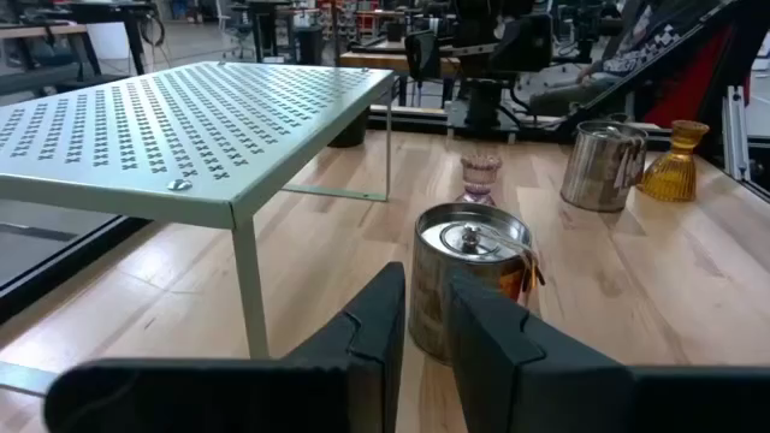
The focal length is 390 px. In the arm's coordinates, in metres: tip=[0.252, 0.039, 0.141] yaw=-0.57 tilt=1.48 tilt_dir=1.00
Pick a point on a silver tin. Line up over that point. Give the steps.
Silver tin: at (445, 248)
Spot straight below the gripper: below the picture
Error right in the picture ≈ 0.027 m
Error up in the picture ≈ 0.125 m
Picture right, in the arm's axes = (cos(yaw), sin(yaw)) = (cos(-0.57), sin(-0.57)) = (0.842, -0.540)
Picture up, in the arm's axes = (-sin(yaw), cos(yaw)) = (0.540, 0.842)
Move = error right × picture right + error up × picture up = 0.027 × (0.842, -0.540) + 0.125 × (0.540, 0.842) = (0.090, 0.091) m
Goal = tip + move = (0.252, 0.039) + (0.090, 0.091) = (0.342, 0.130) m
Distance to move = √(0.090² + 0.091²) = 0.128 m
Lined up before moving (within 0.02 m)? 0.128 ≥ 0.02, so no
